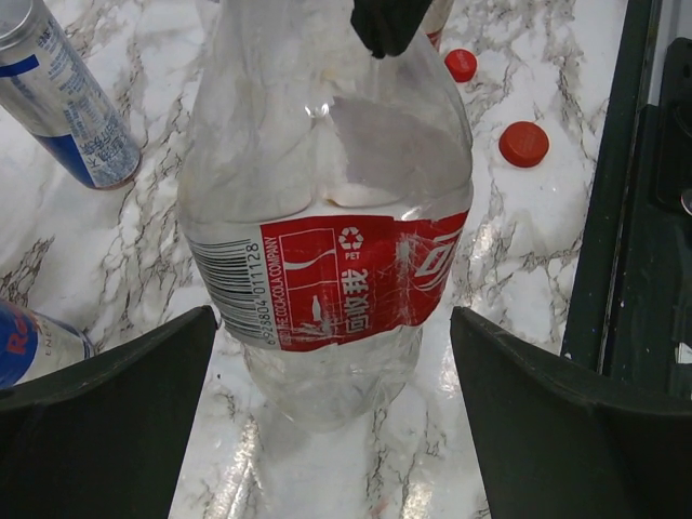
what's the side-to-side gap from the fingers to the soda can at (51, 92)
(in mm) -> 160 left
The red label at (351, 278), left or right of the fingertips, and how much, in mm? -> 7 right
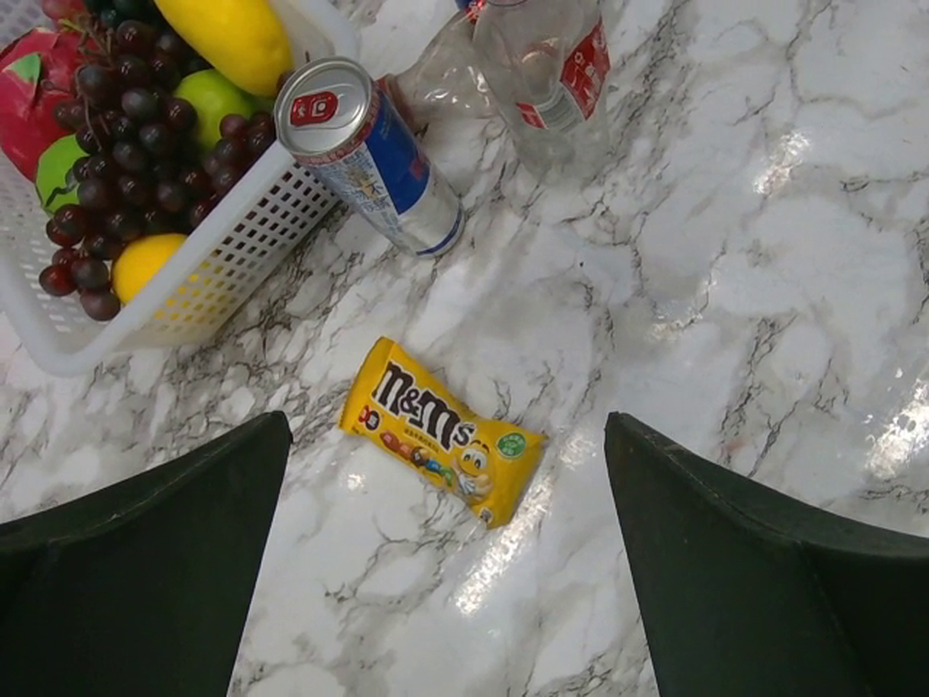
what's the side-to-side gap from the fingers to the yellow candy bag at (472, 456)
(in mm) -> 9 right
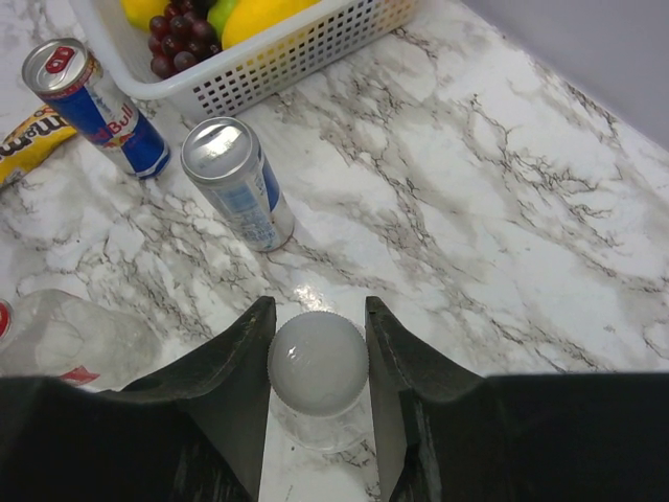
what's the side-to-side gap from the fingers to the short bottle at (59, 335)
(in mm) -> 172 left
